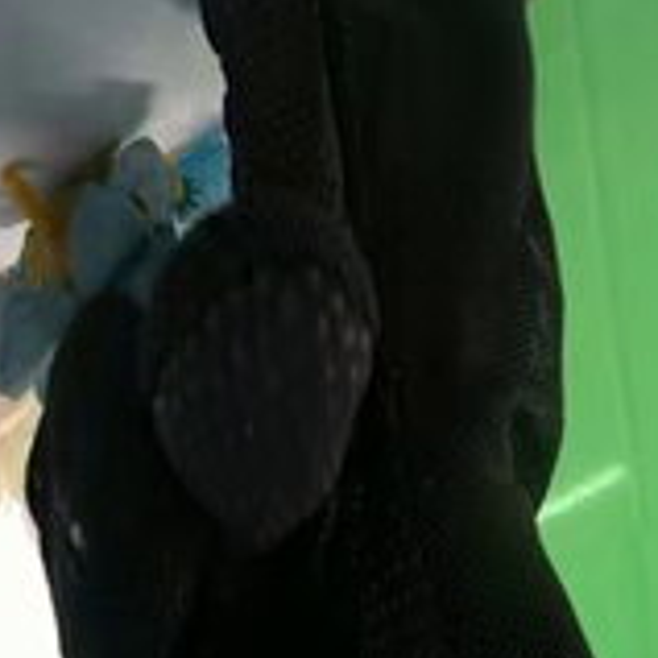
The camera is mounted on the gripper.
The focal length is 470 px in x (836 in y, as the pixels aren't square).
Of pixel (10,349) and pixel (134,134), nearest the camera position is pixel (10,349).
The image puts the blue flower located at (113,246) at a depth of 4.4 in.
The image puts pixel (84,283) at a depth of 4.3 in.
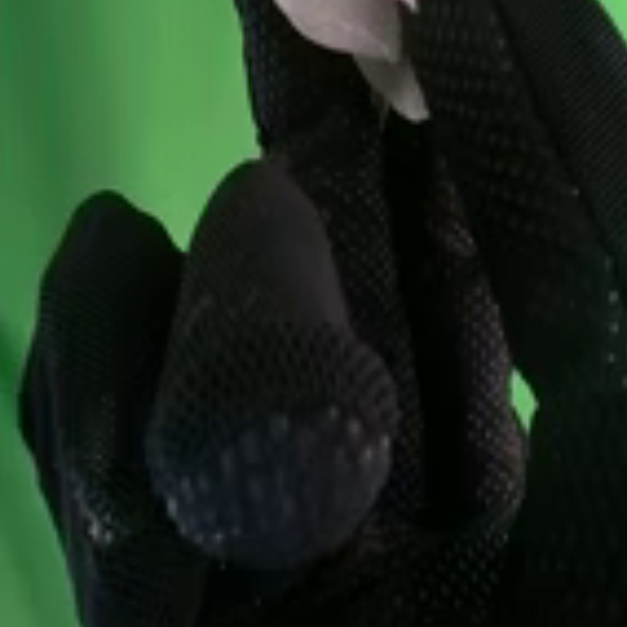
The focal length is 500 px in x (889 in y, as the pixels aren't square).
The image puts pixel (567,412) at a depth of 2.4 in.
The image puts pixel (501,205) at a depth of 2.6 in.
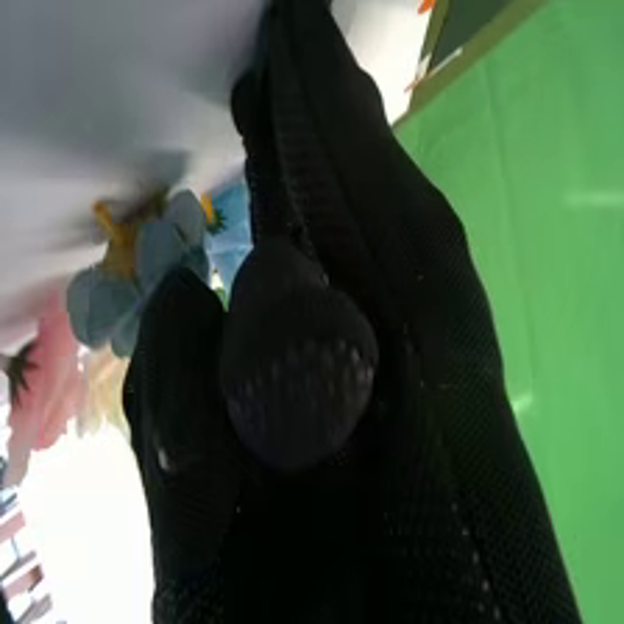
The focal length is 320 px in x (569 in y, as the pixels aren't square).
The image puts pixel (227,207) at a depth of 6.5 in.
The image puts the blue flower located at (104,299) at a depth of 4.4 in.
